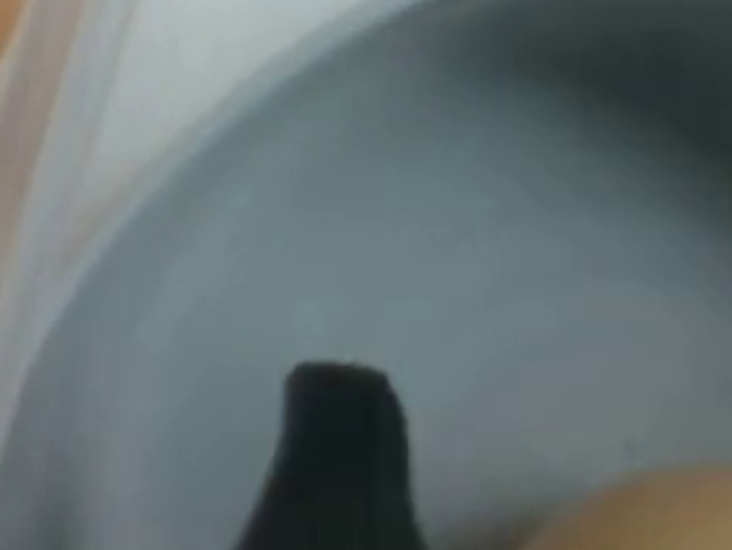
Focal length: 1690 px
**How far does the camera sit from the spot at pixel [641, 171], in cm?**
17.2

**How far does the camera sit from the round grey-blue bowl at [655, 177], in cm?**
17.2

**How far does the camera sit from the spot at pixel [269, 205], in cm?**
16.8

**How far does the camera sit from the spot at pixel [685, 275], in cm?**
17.5

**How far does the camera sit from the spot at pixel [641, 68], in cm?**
16.4

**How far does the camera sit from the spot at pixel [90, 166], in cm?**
17.3

